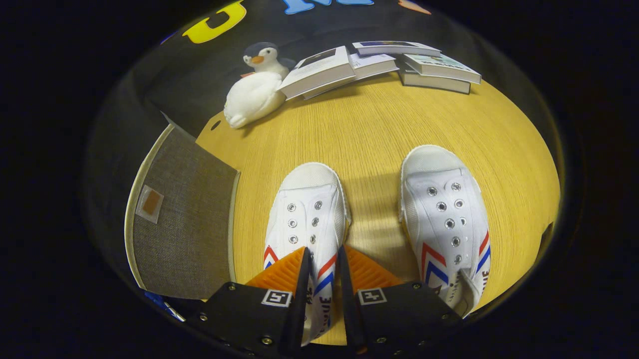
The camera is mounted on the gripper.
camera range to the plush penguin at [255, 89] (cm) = 29
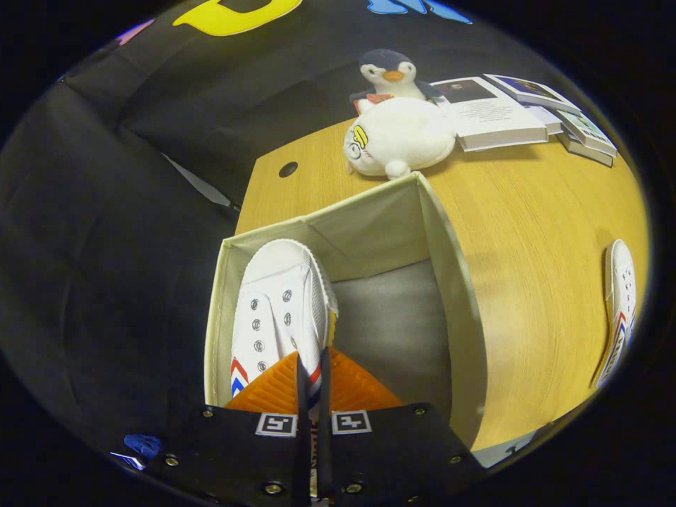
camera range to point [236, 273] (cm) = 21
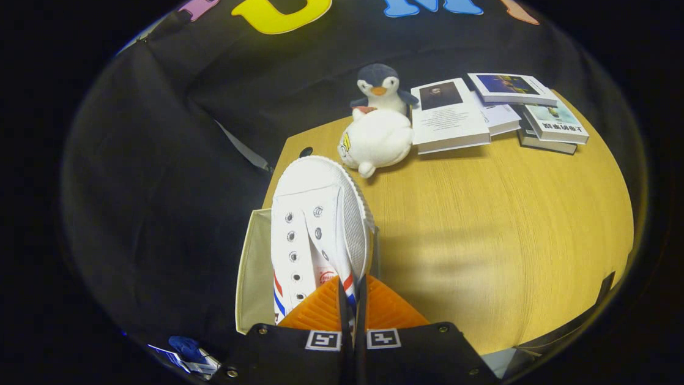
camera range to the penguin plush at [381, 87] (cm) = 41
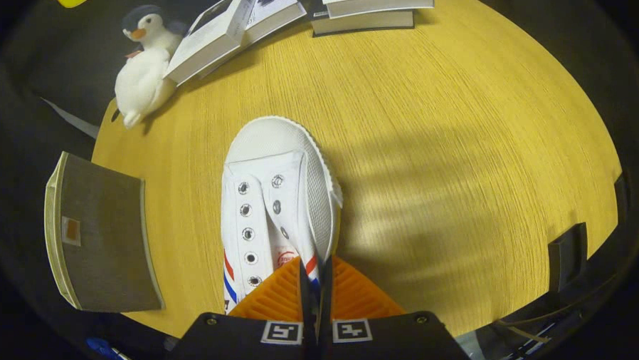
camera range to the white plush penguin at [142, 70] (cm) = 30
